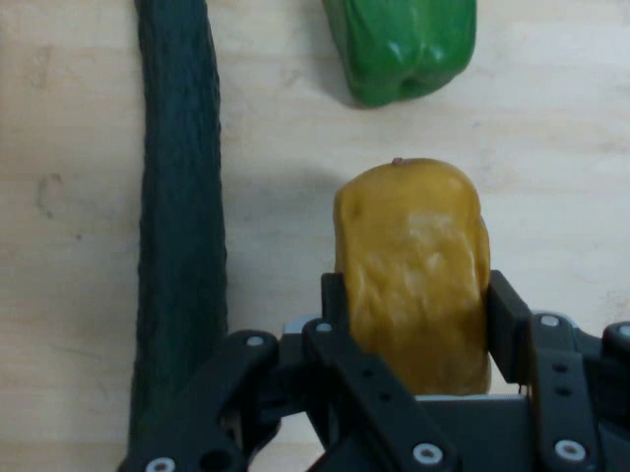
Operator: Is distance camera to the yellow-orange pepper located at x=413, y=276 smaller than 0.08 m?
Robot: No
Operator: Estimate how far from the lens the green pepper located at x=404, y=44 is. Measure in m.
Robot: 0.273 m
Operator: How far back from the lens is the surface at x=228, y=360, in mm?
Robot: 133 mm
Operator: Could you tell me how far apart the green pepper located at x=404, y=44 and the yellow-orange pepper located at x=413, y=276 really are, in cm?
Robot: 13.8 cm
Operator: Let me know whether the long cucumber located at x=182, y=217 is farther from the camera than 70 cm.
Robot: No
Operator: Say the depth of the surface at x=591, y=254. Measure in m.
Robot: 0.318 m
